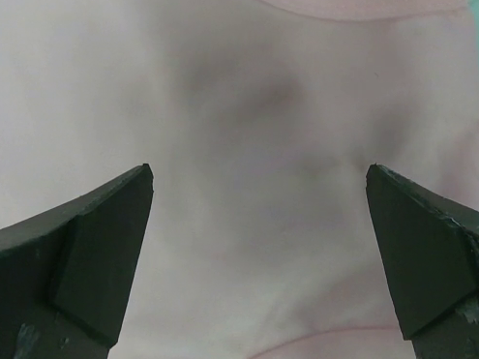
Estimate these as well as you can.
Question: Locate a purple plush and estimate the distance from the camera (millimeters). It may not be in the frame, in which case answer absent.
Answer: absent

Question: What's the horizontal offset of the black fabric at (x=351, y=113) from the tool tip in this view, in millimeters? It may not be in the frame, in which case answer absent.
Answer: absent

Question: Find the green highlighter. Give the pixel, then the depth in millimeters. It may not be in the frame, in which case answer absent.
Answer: absent

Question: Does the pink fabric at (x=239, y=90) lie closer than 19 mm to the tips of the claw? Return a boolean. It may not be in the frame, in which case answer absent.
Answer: False

